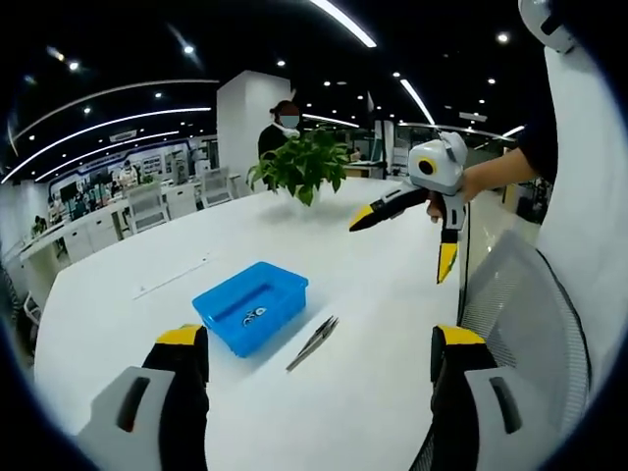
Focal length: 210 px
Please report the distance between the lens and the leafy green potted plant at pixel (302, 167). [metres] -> 0.663
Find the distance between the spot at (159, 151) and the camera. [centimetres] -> 399.9
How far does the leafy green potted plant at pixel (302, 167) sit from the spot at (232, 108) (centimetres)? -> 345.9
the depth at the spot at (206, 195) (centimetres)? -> 259.4
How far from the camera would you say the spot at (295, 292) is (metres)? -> 0.319
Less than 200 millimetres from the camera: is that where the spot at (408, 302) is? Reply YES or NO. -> NO
